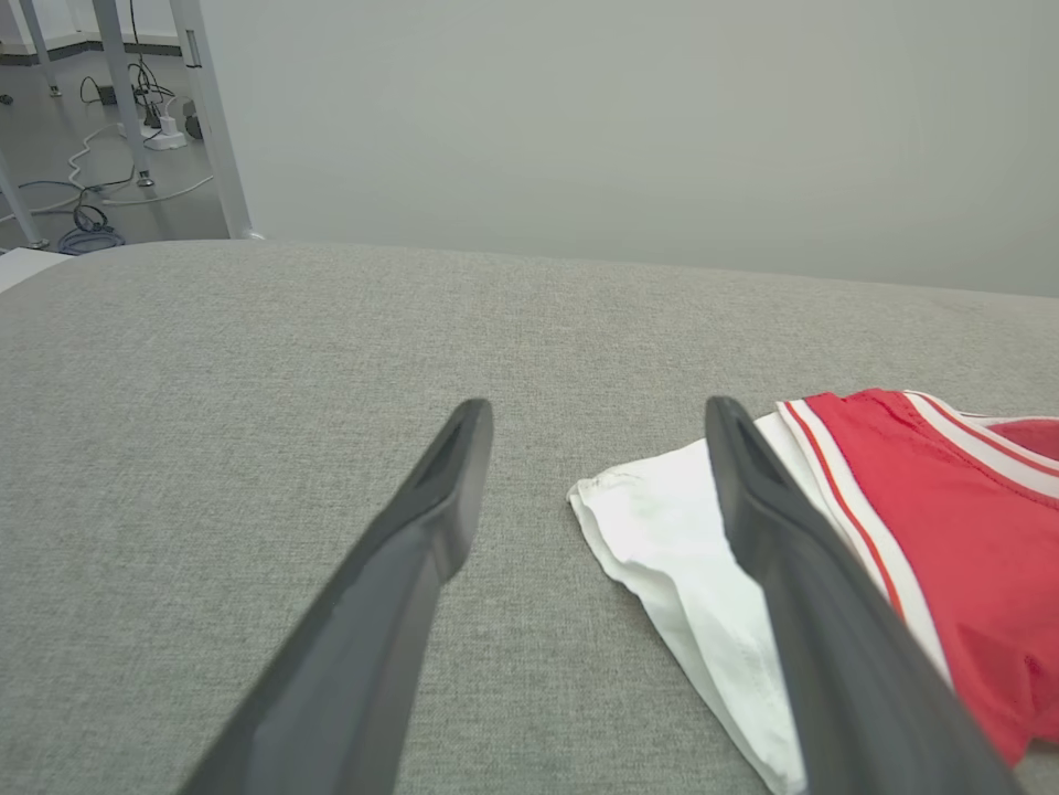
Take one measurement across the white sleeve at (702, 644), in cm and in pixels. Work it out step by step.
Real size ≈ 10.9 cm
Opposite edges: (634, 462), (744, 754)
Size in pixels = √((744 - 634)² + (754 - 462)²) = 312 px
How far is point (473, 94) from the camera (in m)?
0.555
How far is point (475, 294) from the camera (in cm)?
34.9
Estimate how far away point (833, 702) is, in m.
0.057
